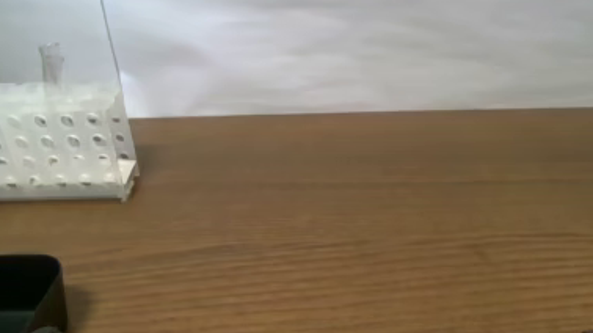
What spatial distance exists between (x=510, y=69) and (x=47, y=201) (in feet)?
1.713

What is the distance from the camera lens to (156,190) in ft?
1.608

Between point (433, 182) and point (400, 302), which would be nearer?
point (400, 302)

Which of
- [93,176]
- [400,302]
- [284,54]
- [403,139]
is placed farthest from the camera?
[284,54]

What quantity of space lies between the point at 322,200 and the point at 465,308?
6.65 inches

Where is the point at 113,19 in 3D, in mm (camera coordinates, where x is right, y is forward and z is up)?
(-203, 596, 163)

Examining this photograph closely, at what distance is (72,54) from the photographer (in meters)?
0.614

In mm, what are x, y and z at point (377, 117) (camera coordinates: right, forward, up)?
(99, 623, 59)

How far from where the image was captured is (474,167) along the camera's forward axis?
0.507 meters

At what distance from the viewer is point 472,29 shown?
587mm

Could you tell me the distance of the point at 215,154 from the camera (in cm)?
55.0

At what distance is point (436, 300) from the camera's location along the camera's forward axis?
346 millimetres

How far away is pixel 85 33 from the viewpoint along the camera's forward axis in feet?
1.980

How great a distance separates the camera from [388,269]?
0.376m

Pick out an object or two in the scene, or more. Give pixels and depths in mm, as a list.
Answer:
- pale backdrop (449, 10): 578 mm

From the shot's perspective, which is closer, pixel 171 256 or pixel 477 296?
pixel 477 296

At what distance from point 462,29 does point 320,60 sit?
0.165m

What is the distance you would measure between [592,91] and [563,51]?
0.071m
